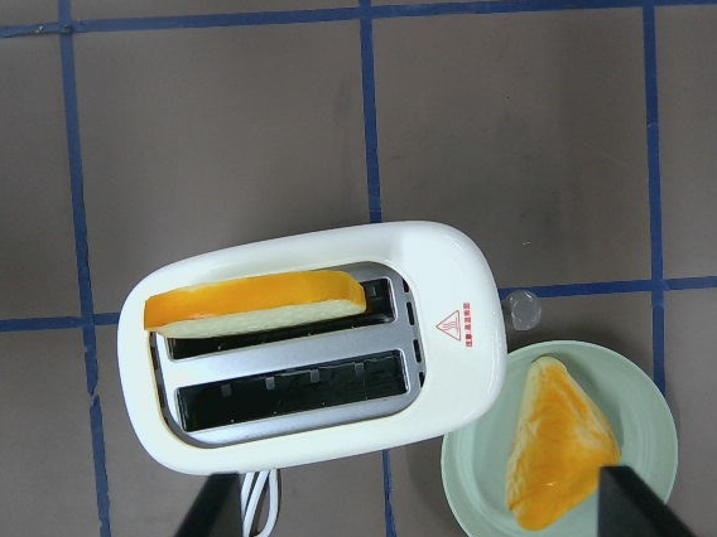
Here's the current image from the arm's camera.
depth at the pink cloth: no pink cloth visible
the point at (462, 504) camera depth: 19.5 inches
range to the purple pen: no purple pen in this image
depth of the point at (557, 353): 19.3 inches
